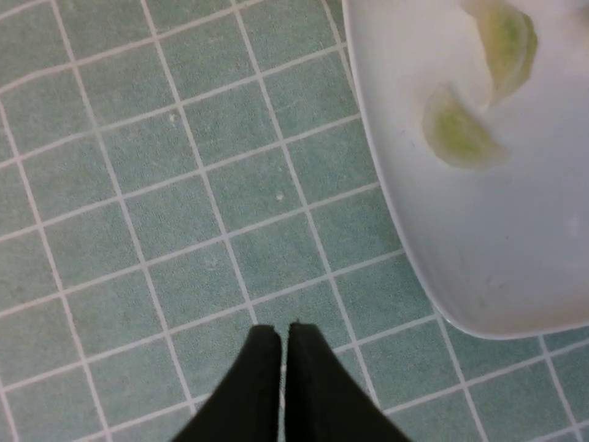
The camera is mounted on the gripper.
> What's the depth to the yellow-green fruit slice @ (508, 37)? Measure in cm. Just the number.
30.2
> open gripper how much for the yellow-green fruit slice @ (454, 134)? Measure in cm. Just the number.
3.0
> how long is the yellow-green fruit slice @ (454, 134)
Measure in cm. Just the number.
4.8
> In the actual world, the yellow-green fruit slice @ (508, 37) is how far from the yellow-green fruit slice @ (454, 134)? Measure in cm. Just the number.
6.0
